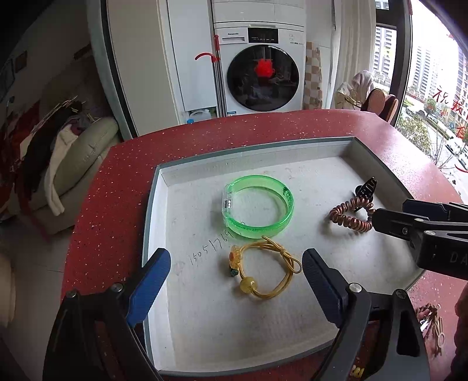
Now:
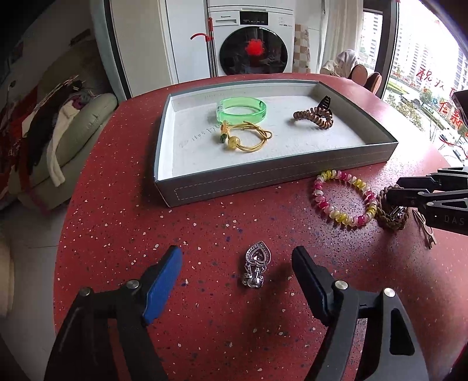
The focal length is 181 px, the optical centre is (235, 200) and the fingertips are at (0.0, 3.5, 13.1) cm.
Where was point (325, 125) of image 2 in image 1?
[366, 228]
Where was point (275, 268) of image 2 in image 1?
out of view
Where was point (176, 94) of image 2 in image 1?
[169, 165]
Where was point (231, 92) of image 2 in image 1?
[244, 161]
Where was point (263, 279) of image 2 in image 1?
out of view
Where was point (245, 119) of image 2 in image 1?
[264, 234]
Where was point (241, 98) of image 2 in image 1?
[257, 176]
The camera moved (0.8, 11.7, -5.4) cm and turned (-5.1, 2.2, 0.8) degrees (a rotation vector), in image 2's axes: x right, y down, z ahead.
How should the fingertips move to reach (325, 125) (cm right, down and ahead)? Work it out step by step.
In image 1: (366, 228)
Lens distortion: too large to triangulate
Depth ~ 21.2 cm
Right of the camera ~ 12.3 cm
Down from the camera ~ -10.2 cm
Offset = (right, down, depth) - fingertips = (12.3, -10.2, 21.2) - (0.0, 3.5, 13.1) = (12.3, -13.7, 8.1) cm
Would closing now pinch that exact spot? no
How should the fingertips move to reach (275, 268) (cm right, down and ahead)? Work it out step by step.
In image 1: out of view, so can't triangulate
Depth ~ 12.2 cm
Right of the camera ~ 2.8 cm
Down from the camera ~ 4.9 cm
Offset = (right, down, depth) - fingertips = (2.8, 4.9, 12.2) - (0.0, 3.5, 13.1) = (2.8, 1.4, -0.9) cm
Would closing now pinch that exact spot? maybe
